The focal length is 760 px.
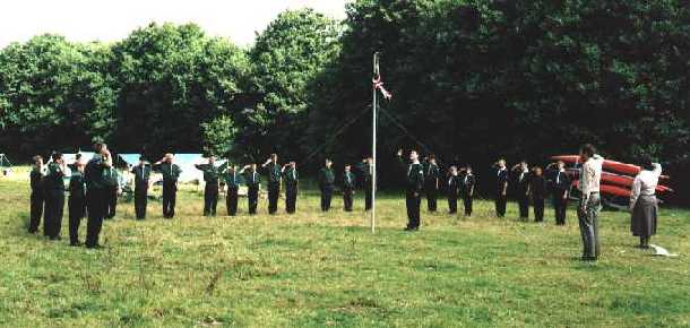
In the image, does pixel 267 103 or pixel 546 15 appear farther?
pixel 267 103

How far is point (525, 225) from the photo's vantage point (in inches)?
959

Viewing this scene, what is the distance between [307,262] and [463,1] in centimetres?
2978

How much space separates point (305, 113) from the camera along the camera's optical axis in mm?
67125

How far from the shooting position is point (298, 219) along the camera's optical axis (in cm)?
2520

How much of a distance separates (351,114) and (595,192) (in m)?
38.1

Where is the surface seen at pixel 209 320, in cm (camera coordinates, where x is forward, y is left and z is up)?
(980, 174, -202)

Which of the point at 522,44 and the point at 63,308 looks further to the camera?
the point at 522,44

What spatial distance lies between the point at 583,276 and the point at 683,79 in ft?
83.5

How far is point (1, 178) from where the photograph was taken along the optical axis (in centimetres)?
5769

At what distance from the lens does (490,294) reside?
1166 cm

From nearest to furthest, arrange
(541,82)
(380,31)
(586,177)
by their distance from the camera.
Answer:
(586,177), (541,82), (380,31)

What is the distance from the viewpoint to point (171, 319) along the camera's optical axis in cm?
974

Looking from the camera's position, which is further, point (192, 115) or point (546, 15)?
point (192, 115)

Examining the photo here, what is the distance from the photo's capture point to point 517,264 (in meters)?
15.0

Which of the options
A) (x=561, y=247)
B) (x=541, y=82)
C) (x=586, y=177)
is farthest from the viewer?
(x=541, y=82)

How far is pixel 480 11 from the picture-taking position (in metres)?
40.3

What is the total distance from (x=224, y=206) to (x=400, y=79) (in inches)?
702

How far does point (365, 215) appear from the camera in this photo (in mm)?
27859

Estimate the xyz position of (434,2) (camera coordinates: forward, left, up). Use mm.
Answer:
(46906, -5556, 9958)

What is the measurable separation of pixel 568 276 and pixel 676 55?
84.9 feet

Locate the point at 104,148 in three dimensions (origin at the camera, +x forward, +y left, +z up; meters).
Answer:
(16.86, 5.34, 0.34)

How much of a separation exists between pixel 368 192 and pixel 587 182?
16.8m
